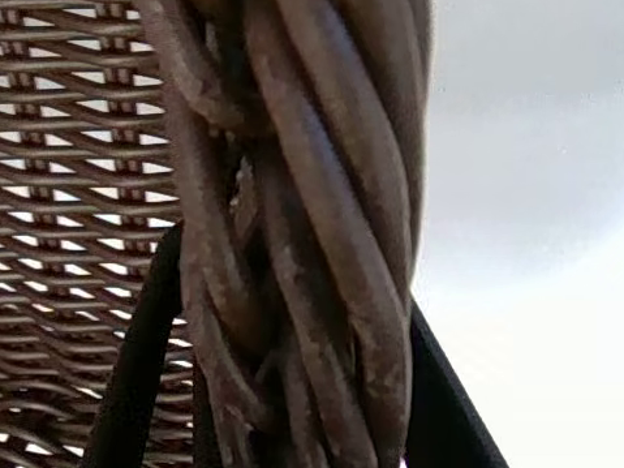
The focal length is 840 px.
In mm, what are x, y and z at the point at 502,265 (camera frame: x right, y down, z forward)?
(60, 10, 284)

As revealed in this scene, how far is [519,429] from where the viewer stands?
0.305 m

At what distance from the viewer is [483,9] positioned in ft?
0.837

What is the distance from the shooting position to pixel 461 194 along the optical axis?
0.277m

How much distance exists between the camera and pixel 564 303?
0.936 feet

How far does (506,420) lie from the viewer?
1.001ft

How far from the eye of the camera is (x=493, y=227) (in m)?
0.279

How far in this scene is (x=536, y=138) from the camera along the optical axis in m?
0.267

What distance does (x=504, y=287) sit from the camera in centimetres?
28.6

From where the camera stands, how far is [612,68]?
0.840ft
